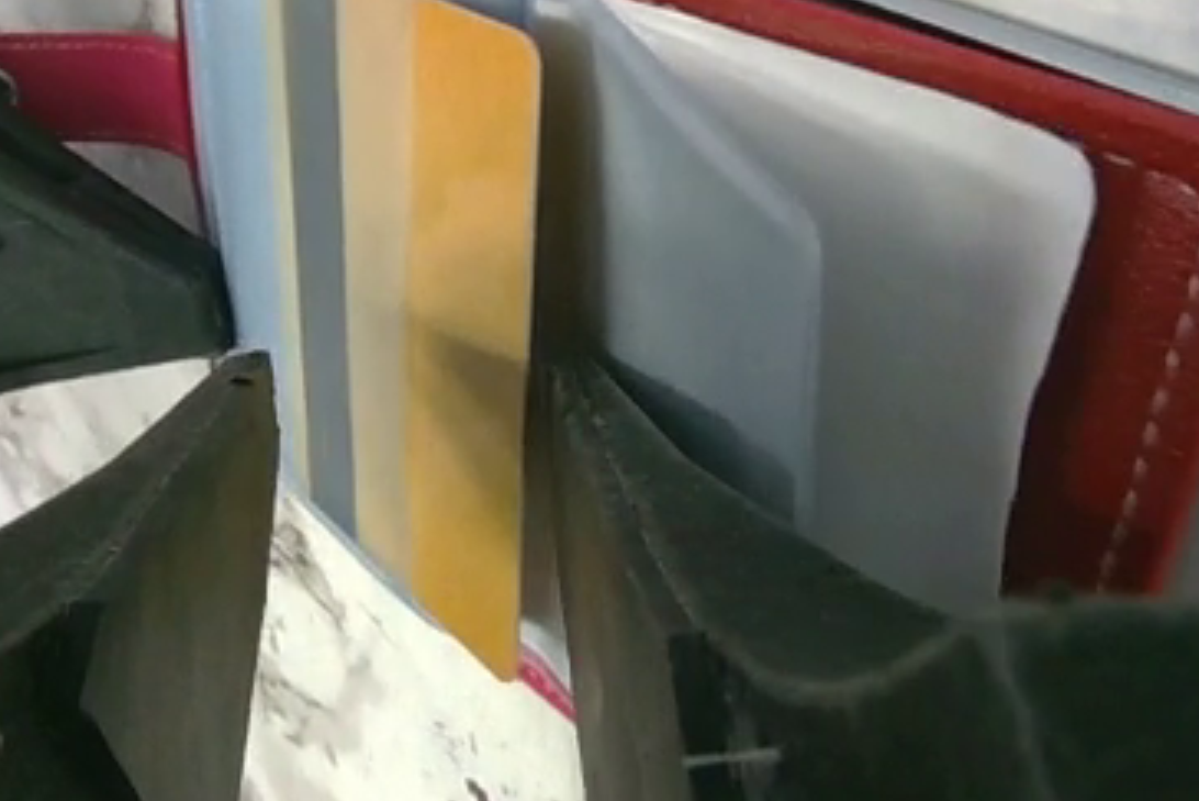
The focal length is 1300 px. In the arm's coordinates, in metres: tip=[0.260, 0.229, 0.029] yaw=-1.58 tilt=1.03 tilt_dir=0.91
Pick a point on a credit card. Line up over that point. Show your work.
Credit card: at (433, 179)
Where the gripper would land: (462, 369)
Gap right in the picture: about -0.003 m
Gap up in the picture: about 0.023 m
Picture right, in the arm's axes = (cos(yaw), sin(yaw)) = (cos(-1.58), sin(-1.58)) = (-0.009, -1.000)
Picture up, in the arm's axes = (-sin(yaw), cos(yaw)) = (1.000, -0.009)
Move = gap right * picture right + gap up * picture up = -0.003 * (-0.009, -1.000) + 0.023 * (1.000, -0.009) = (0.023, 0.003) m
New position = tip + move = (0.260, 0.229) + (0.023, 0.003) = (0.283, 0.232) m
Distance to move = sqrt(0.023^2 + 0.003^2) = 0.023 m
Already lined up (within 0.02 m)? 0.023 >= 0.02, so no
